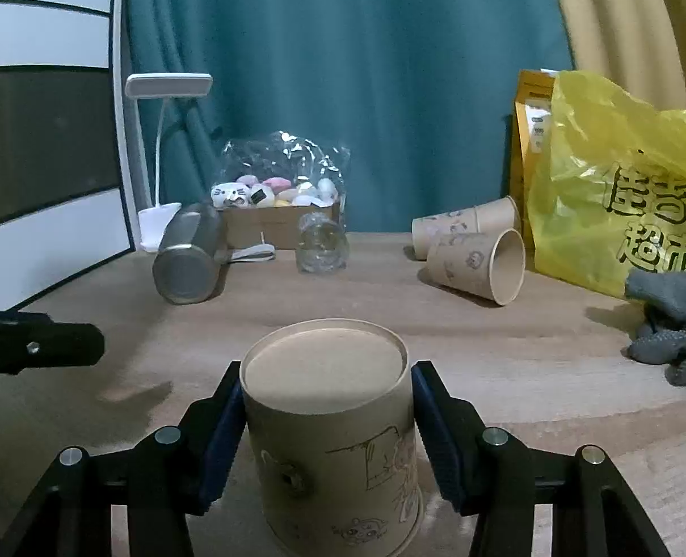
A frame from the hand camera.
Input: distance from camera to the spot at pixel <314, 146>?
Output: About 0.555 m from the camera.
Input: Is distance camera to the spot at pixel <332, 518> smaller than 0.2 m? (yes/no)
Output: yes
